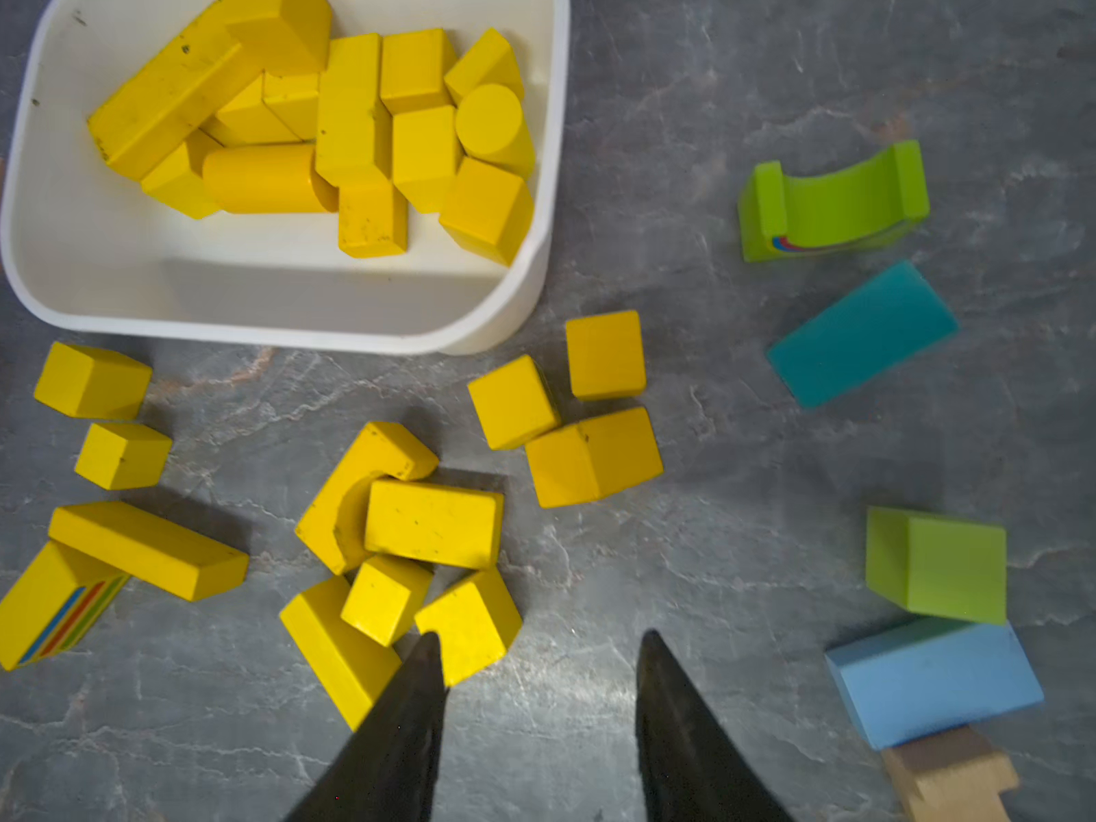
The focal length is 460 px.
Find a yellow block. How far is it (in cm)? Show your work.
Location: (154, 549)
Endpoints: (57, 509), (237, 585)
Span in pixels = √((237 − 57)² + (585 − 509)²) = 195 px
Actual span ≈ 9.4 cm
Depth = focal length × actual span / span in pixels = 460 × 9.4 / 195 = 22.2 cm
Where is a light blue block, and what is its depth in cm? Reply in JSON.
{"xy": [935, 675], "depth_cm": 16.8}
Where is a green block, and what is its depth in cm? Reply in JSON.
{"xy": [935, 560], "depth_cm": 15.9}
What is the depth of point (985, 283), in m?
0.190
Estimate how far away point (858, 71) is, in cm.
20.7
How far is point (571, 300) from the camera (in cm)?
22.1
